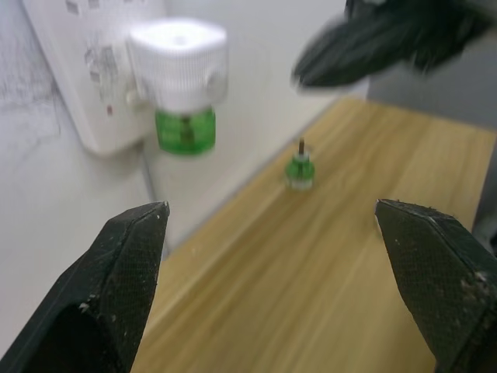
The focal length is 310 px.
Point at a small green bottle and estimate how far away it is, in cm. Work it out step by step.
Pixel: (300, 170)
Edges: (300, 141), (300, 189)
Size in pixels = 189 - 141 = 48 px
Actual size ≈ 7.3 cm
Depth = focal length * actual size / size in pixels = 310 * 7.3 / 48 = 47.1 cm
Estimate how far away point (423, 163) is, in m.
0.490
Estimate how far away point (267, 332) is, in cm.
30.7
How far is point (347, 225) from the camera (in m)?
0.403
